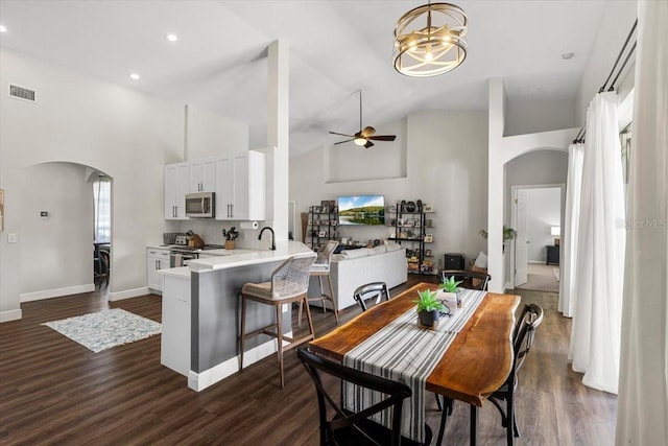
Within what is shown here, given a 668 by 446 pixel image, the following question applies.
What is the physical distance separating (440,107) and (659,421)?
25.0ft

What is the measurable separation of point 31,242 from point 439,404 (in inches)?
263

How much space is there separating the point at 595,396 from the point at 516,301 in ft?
3.74

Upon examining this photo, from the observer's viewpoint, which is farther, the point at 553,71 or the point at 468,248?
the point at 468,248

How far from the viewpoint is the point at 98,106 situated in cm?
521

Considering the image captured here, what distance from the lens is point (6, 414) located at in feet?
7.71

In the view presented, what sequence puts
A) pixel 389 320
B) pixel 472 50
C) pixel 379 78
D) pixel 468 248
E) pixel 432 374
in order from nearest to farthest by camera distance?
pixel 432 374 < pixel 389 320 < pixel 472 50 < pixel 379 78 < pixel 468 248

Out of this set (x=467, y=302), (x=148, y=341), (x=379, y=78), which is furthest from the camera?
(x=379, y=78)

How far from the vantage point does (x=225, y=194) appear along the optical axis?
5.07 meters

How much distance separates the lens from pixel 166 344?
307cm

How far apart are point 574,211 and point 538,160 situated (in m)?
2.32

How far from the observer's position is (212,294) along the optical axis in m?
2.82

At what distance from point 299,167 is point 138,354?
7.84 metres

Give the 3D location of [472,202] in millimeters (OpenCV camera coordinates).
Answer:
(3373, -509, 7883)

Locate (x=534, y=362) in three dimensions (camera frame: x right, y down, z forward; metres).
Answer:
(2.04, 1.42, 3.28)

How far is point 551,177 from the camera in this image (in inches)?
255

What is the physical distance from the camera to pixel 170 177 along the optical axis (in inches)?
238

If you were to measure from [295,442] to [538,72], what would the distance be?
6192mm

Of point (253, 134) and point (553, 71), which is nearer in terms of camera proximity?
point (553, 71)

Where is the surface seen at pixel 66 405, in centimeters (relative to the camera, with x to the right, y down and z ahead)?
(-205, 140, 247)

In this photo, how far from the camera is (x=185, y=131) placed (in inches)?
251

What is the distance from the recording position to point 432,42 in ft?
7.96

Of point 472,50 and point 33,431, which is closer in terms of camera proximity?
point 33,431
